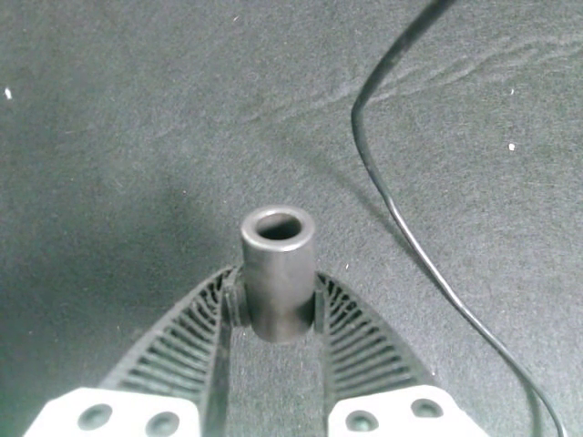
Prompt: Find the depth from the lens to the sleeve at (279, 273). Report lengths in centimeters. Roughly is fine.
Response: It's 11 cm away.

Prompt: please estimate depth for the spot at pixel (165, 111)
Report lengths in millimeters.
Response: Estimated at 202 mm.

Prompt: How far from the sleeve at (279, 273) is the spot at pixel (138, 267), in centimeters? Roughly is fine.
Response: My estimate is 11 cm.

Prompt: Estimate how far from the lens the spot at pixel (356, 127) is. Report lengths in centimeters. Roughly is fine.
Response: Looks like 20 cm.

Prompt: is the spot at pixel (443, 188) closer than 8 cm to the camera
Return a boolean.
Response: false

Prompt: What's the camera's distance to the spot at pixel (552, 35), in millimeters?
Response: Roughly 201 mm from the viewpoint.

